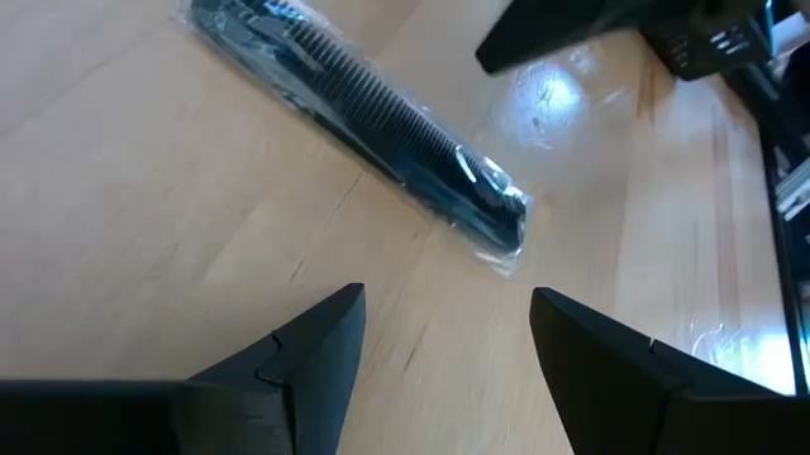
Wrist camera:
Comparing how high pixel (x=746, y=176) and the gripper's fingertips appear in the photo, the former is higher.
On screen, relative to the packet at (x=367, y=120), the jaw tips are lower.
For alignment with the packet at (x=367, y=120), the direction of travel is left.
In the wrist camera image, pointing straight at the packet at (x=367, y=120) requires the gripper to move up.
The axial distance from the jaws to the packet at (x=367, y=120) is 0.04 meters.
